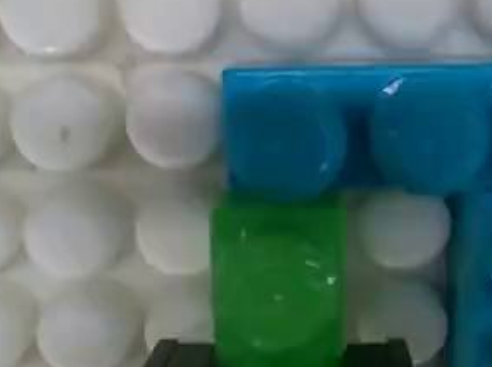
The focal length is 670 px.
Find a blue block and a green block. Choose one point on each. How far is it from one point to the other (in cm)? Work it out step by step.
Blue block: at (420, 128), depth ≈ 14.5 cm
Green block: at (275, 252), depth ≈ 13.2 cm
Gap across the image ≈ 4.0 cm
Depth gap = 14.5 - 13.2 = 1.3 cm
Straight-line distance = √(gap across the image² + depth gap²) = √(4.0² + 1.3²) = 4.2 cm
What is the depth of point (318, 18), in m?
0.18
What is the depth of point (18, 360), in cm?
19.7
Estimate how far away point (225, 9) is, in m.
0.18
